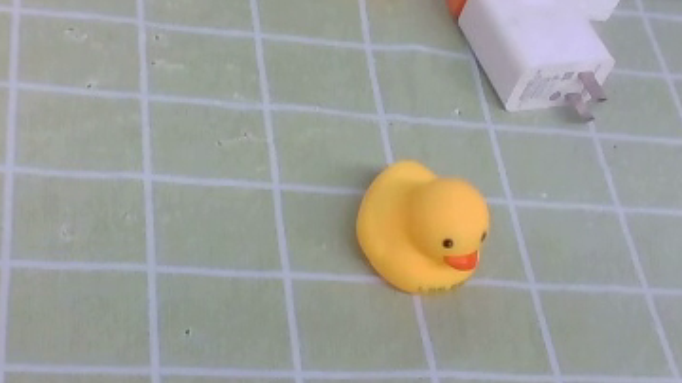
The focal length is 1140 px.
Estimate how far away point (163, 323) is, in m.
0.39
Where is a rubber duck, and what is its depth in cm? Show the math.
Position in the image: (423, 224)
Edge pixels: (398, 288), (441, 177)
Size in the image = √((441 − 398)² + (288 − 177)²) = 119 px
Real size ≈ 4.3 cm
Depth = focal length × real size / size in the image = 1140 × 4.3 / 119 = 41.2 cm
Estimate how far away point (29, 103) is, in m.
0.43
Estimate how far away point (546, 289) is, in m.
0.43
